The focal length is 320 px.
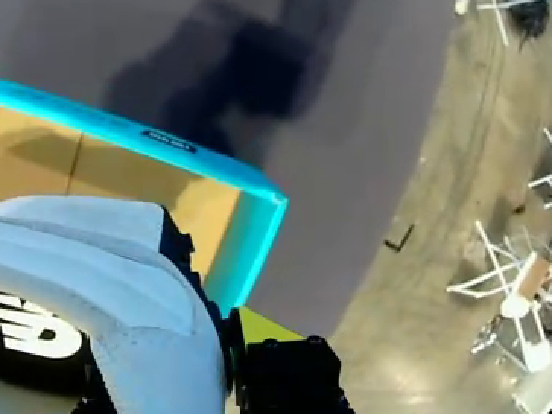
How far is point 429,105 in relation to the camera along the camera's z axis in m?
0.44

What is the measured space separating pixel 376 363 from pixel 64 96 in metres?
1.99

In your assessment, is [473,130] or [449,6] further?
[473,130]

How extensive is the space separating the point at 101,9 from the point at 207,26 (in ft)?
0.45

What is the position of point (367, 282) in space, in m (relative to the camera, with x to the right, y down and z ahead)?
(0.453, 0.365, 1.502)

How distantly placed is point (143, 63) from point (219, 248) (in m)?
0.25

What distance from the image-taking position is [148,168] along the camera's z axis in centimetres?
36.1

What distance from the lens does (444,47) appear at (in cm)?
42.7

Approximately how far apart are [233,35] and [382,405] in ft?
8.02

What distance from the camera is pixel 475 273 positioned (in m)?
1.74

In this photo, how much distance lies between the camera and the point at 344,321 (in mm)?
1545

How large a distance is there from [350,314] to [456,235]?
72.8cm

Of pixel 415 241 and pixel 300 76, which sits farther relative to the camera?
pixel 415 241

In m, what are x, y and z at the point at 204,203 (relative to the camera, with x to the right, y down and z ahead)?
(-0.088, -0.004, 0.391)

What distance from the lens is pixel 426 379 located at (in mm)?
1984

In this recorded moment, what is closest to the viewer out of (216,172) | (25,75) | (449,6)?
(216,172)

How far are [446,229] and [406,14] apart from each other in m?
1.41

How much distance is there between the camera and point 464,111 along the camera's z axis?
54.52 inches

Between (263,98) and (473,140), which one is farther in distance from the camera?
(473,140)

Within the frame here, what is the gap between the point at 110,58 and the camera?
0.32m

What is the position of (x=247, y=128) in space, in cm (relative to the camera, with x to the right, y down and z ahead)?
(-3.4, -9.5, 38.3)

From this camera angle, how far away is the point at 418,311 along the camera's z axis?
168.0cm

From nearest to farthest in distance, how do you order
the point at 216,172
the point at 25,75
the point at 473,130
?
the point at 216,172
the point at 25,75
the point at 473,130
